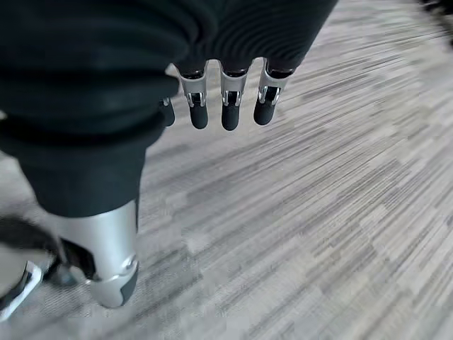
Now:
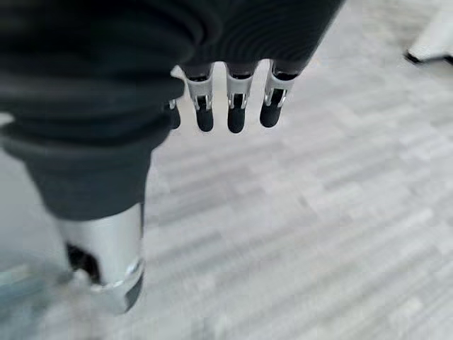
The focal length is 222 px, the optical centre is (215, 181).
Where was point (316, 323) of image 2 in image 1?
[297, 217]
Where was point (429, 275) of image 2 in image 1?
[395, 172]
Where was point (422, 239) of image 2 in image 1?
[390, 141]
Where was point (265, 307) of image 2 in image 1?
[246, 205]
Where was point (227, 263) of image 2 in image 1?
[201, 162]
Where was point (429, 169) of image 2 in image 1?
[397, 79]
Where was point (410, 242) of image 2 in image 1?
[380, 143]
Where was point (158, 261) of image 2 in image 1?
hidden
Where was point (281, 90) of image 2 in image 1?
on the gripper
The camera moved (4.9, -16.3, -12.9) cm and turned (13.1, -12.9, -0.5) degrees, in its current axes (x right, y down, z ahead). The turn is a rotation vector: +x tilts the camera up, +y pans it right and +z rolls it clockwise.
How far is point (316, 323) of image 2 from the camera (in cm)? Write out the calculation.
Match in image 1: (297, 217)
Lens distortion: small
With the camera's turn undone = (297, 217) rotated by (-13.1, 12.9, 0.5) degrees = (369, 282)
Disparity in x = 369 - 316 = 53 px
Pixels from centre = 369 - 215 = 154 px
Depth = (focal length * move right - pixels from centre * move ahead) / disparity = (222 * 4.9 - 154 * (-12.9)) / 53 = (1087.8 - (-1986.6)) / 53 = 3074.4 / 53 = 58.0 cm
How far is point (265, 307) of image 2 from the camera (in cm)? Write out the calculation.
Match in image 1: (246, 205)
Lens distortion: small
With the camera's turn undone = (246, 205) rotated by (-13.1, 12.9, 0.5) degrees = (303, 263)
Disparity in y = 263 - 307 = -44 px
Pixels from centre = 263 - 181 = 82 px
Depth = (focal length * move down - pixels from centre * move ahead) / disparity = (222 * (-16.3) - 82 * (-12.9)) / (-44) = (-3618.6 - (-1057.8)) / (-44) = -2560.8 / (-44) = 58.2 cm
